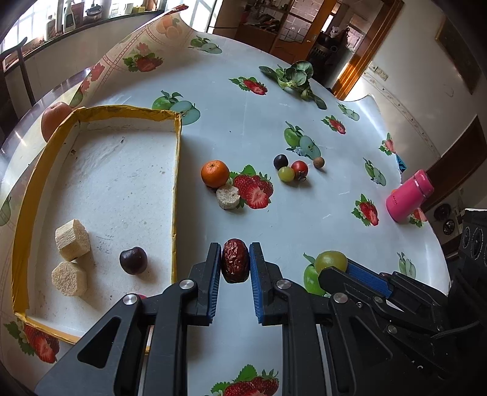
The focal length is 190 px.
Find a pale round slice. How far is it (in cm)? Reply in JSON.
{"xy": [227, 194], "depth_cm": 22.9}
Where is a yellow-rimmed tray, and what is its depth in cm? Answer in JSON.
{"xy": [105, 169], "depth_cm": 20.8}
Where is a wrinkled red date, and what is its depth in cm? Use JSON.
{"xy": [236, 270], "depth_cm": 11.0}
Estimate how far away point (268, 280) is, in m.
0.084
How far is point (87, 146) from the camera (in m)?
0.211
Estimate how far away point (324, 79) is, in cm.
217.2
